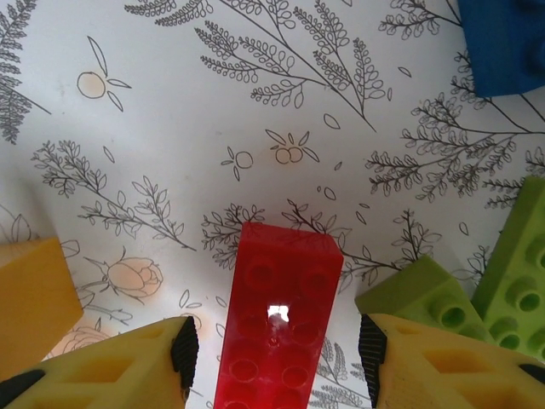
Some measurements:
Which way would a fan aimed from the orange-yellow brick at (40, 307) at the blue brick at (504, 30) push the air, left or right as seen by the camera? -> Right.
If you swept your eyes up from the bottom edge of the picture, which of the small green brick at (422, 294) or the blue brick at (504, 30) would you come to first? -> The small green brick.
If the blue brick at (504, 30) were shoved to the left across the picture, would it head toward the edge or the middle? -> The middle.
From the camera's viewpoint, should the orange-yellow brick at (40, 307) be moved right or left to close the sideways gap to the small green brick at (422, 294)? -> Right.
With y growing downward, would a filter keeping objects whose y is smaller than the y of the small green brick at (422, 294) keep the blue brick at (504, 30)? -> Yes.
